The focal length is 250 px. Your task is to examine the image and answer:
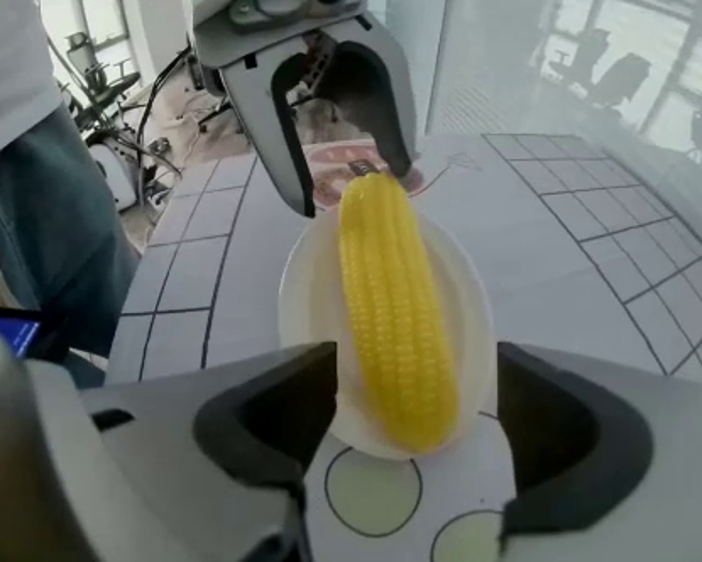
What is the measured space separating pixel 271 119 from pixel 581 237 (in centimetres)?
26.2

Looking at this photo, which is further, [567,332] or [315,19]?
[567,332]

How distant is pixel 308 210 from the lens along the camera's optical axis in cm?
14.3

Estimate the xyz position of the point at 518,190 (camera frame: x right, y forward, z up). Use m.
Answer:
(0.169, 0.211, 0.088)

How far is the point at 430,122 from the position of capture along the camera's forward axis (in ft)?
3.168

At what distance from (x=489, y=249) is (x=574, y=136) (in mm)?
340

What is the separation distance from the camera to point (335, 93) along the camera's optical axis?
0.169 m

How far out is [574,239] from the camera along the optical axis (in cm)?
17.1

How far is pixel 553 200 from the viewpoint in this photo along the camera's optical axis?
0.649ft

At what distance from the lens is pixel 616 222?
0.171 meters

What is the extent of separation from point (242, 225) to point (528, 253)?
0.242 metres

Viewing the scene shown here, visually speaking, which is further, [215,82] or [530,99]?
[530,99]

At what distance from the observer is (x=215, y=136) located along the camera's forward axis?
1.847 meters

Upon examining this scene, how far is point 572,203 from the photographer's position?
0.631ft

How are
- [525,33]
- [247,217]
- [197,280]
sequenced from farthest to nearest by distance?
[525,33] → [247,217] → [197,280]

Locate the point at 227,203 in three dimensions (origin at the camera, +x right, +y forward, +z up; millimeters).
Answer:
(-123, 238, 70)

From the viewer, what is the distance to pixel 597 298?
0.140 m

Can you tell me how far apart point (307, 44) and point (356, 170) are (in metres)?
0.141

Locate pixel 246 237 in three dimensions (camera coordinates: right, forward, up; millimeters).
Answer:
(-88, 212, 33)

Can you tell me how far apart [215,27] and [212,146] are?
2150 millimetres

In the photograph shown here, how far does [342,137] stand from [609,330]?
1849 millimetres

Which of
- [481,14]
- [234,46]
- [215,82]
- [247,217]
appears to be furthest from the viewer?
[481,14]

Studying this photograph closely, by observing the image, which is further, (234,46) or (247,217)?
(247,217)
